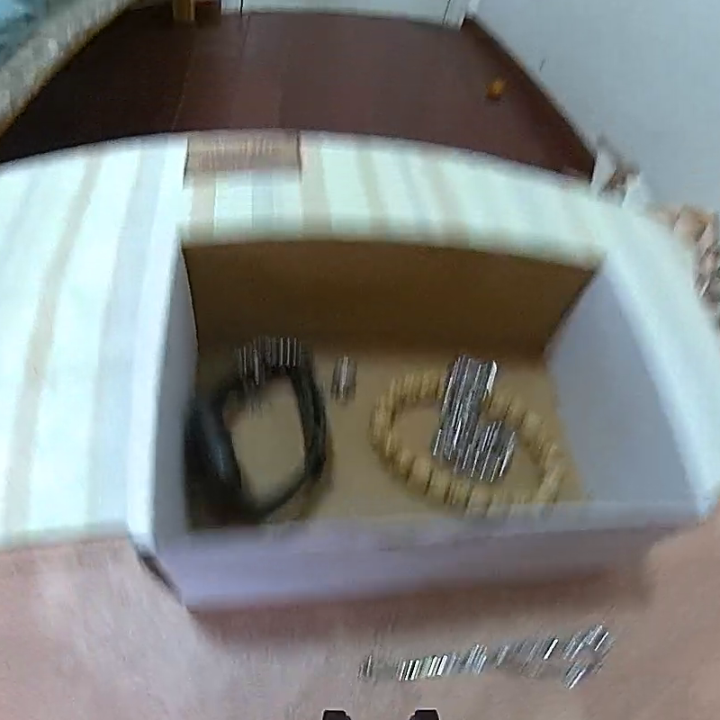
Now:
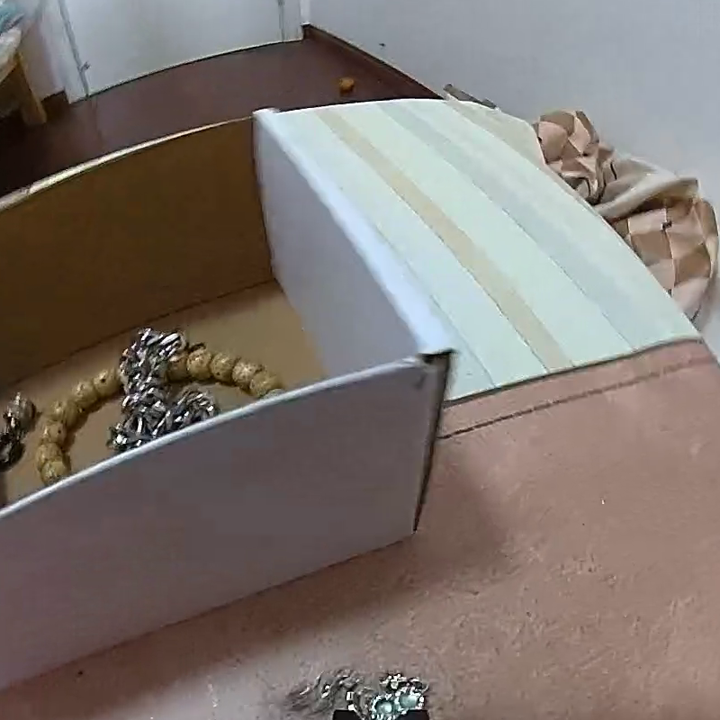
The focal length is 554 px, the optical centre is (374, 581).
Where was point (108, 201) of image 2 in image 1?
[479, 265]
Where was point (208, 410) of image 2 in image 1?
[494, 445]
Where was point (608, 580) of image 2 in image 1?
[686, 629]
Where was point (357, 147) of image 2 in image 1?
[583, 241]
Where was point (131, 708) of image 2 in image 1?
[415, 632]
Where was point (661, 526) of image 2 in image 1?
[719, 606]
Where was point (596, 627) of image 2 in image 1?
[675, 654]
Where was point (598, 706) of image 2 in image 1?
[667, 698]
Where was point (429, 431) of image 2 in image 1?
[664, 537]
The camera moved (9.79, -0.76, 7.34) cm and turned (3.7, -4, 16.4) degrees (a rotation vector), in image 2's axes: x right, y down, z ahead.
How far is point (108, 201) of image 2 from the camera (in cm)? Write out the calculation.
Match in image 1: (479, 265)
Lens distortion: too large to triangulate
Estimated depth: about 12.1 cm
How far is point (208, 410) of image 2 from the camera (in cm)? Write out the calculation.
Match in image 1: (494, 445)
Lens distortion: too large to triangulate
Estimated depth: about 15.1 cm
